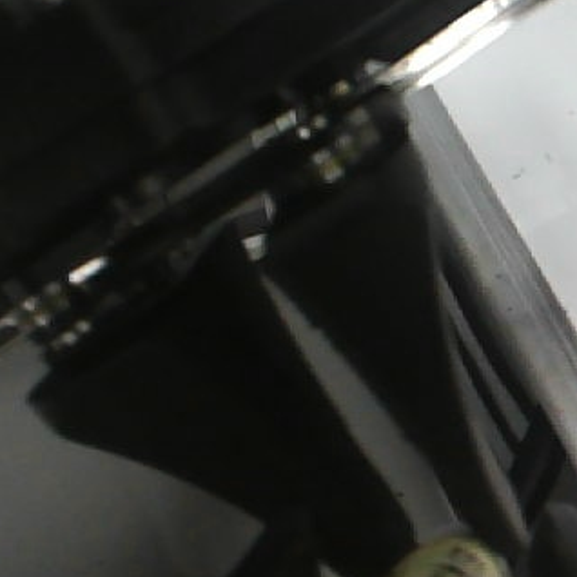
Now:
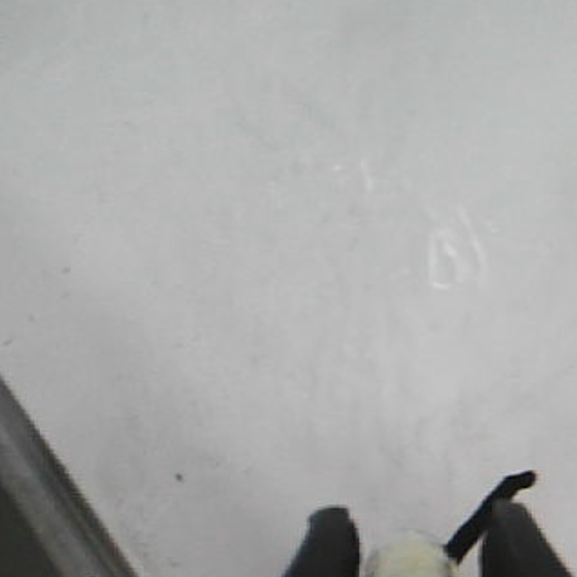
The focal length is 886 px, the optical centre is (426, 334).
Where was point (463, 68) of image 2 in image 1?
out of view
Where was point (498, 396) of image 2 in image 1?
out of view
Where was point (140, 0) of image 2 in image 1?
out of view
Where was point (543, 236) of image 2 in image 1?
out of view
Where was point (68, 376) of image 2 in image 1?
out of view
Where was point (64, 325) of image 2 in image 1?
out of view
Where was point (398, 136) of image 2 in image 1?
out of view
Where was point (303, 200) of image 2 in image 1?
out of view
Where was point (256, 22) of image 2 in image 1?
out of view
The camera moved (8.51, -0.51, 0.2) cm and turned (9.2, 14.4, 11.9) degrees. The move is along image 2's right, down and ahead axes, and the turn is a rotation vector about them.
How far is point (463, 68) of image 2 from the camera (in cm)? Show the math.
Same point in image 1: out of view, so can't triangulate
Estimated depth ≈ 22.3 cm
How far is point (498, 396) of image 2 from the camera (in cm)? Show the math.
Same point in image 1: out of view, so can't triangulate
Estimated depth ≈ 20.4 cm
